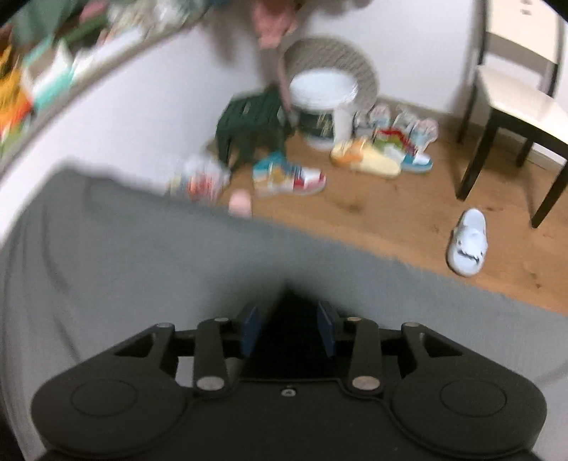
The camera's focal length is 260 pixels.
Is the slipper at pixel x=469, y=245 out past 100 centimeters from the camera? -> no
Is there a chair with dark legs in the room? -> Yes, a chair with dark legs stands at the upper right.
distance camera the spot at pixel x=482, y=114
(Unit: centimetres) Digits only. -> 82.3
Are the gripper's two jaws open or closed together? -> Open, with a gap between them.
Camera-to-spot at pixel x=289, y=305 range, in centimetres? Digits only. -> 20.5
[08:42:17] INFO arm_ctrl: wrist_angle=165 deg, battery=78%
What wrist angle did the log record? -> 165 degrees
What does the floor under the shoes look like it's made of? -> The floor looks like it's made of wood.
